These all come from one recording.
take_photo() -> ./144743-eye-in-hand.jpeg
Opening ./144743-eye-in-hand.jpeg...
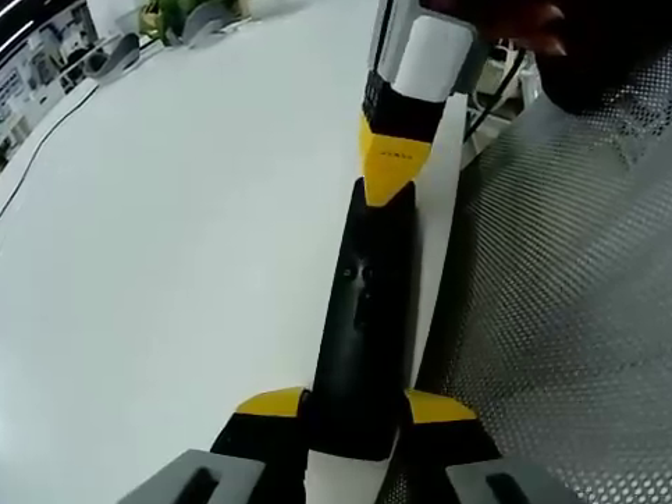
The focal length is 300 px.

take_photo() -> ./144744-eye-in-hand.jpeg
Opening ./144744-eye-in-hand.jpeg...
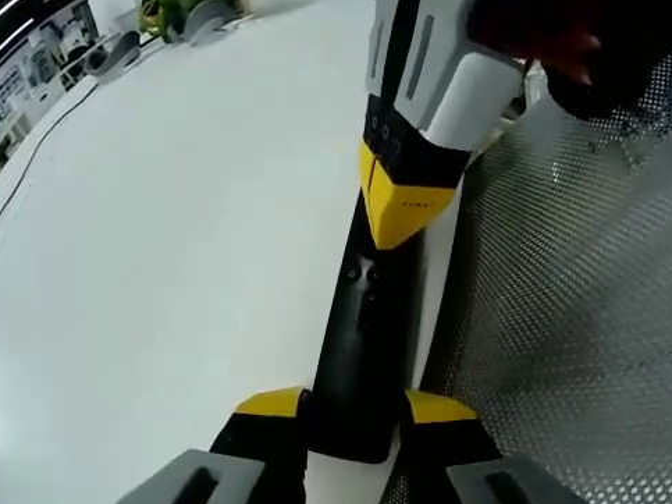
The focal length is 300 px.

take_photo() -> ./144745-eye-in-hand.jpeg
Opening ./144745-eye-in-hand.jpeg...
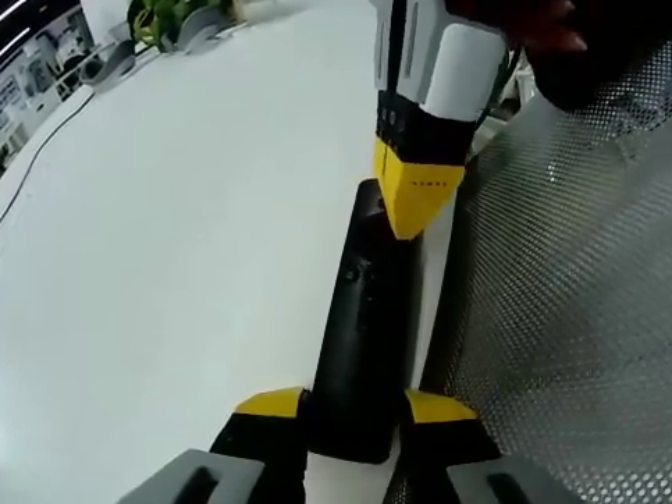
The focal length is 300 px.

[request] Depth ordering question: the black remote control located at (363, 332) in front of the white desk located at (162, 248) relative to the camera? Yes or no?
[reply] yes
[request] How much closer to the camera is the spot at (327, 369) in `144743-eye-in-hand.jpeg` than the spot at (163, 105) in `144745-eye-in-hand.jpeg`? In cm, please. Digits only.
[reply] 18.4
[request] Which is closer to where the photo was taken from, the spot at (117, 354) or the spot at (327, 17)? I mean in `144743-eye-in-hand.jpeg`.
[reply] spot at (117, 354)
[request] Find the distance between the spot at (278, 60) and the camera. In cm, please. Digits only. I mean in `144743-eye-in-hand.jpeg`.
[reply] 31.5
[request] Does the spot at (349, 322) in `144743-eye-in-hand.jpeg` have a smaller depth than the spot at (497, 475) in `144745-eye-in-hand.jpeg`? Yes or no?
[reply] no
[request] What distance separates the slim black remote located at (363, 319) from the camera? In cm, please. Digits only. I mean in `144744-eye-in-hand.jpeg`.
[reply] 12.6
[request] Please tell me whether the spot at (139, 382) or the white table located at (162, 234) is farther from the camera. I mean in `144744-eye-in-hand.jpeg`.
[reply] white table located at (162, 234)
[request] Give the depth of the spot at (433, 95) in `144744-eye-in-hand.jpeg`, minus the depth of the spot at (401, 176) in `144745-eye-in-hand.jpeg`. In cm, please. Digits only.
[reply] -3.3
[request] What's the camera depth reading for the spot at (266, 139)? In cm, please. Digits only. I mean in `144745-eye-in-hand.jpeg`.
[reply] 22.8
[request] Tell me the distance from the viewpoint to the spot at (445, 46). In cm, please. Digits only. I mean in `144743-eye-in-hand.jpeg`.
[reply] 6.7
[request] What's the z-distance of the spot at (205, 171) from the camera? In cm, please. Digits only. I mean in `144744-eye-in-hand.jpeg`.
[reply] 21.0
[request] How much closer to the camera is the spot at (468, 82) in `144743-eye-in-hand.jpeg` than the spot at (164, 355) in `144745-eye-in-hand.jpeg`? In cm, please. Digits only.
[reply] 5.2
